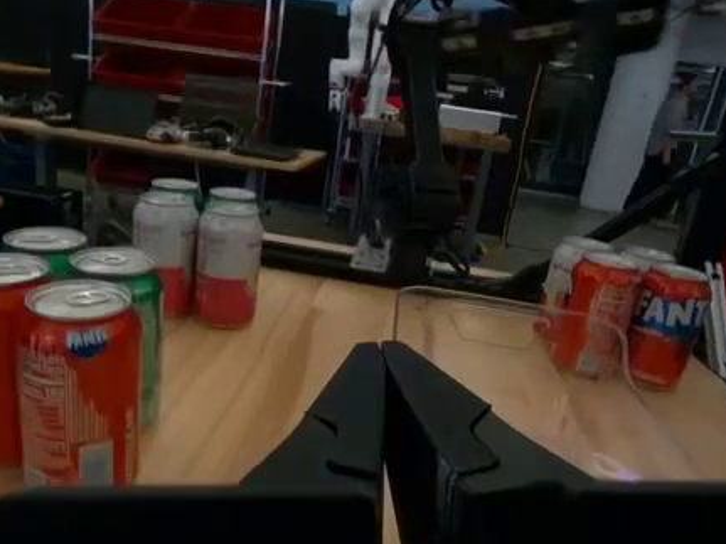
**Need depth of the surface at (27,16) from the camera.**
Around 3546 mm

**which of the surface at (629,339) and the surface at (447,472) does the camera see from farther away**
The surface at (629,339)

**the surface at (723,426) vs the surface at (277,428), which is further away**
The surface at (723,426)

**Could you check if the surface at (560,41) is closer to the camera than 1000 mm? Reply YES or NO.**
YES

**How far apart, point to point, are the surface at (34,189) and the surface at (27,16)?**
Around 1956 mm

**Could you estimate how far the surface at (34,189) is from the camera?**
Around 2391 mm

